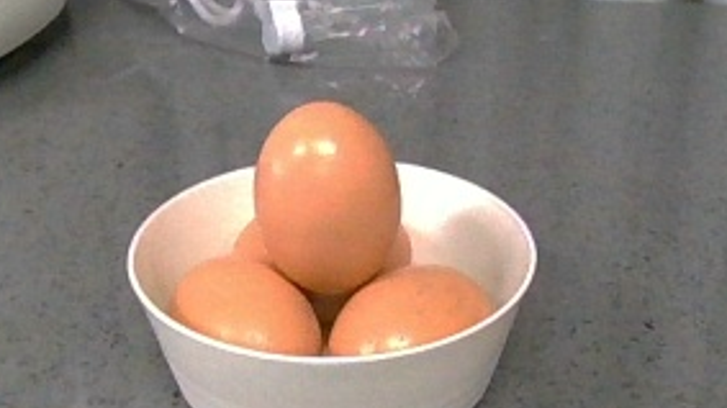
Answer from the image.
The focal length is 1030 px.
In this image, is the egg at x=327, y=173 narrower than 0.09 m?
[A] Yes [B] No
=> [A]
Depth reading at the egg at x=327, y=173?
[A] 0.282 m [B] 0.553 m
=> [A]
